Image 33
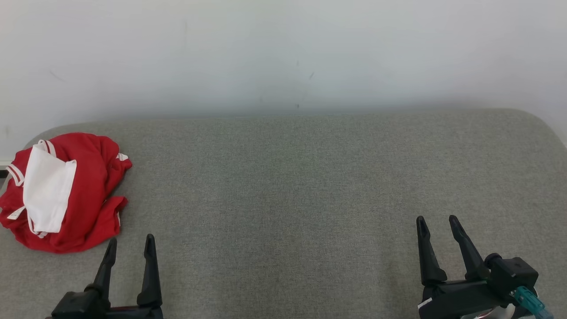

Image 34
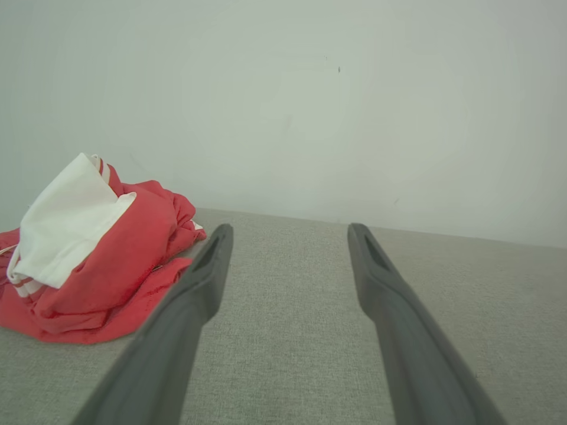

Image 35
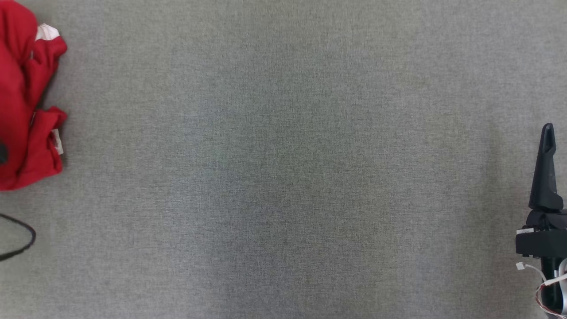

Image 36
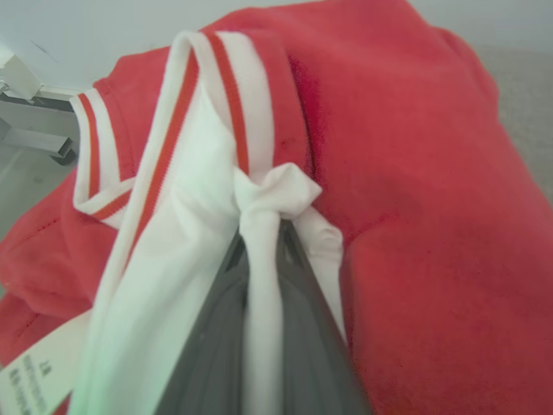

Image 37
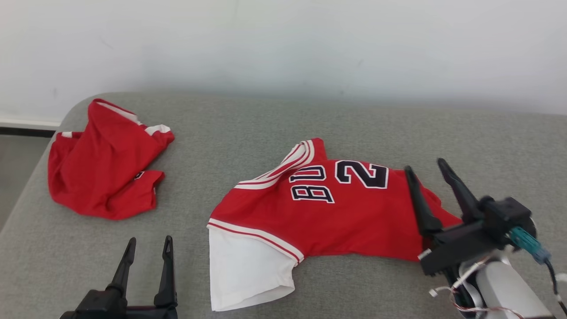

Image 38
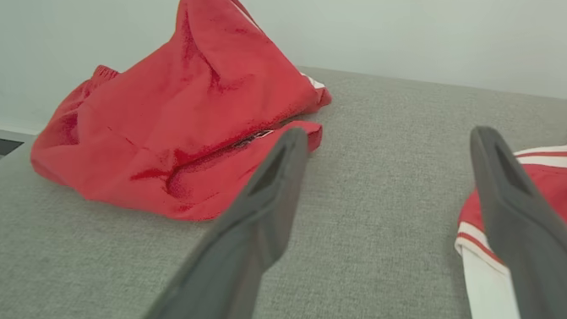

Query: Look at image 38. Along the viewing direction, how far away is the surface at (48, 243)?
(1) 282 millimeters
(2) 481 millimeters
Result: (1) 282 millimeters
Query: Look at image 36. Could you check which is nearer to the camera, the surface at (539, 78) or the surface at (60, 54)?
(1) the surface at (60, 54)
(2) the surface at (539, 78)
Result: (2) the surface at (539, 78)
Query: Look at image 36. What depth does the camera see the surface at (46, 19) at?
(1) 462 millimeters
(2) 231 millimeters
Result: (1) 462 millimeters
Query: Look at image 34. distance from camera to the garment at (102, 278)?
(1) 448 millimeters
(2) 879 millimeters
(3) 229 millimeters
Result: (3) 229 millimeters
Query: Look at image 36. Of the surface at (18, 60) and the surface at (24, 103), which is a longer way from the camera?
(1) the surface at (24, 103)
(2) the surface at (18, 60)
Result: (1) the surface at (24, 103)
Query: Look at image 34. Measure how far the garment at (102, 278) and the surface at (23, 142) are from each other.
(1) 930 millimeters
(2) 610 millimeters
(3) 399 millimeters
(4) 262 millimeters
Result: (2) 610 millimeters
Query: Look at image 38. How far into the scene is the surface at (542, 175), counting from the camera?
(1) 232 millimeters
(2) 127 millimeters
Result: (1) 232 millimeters
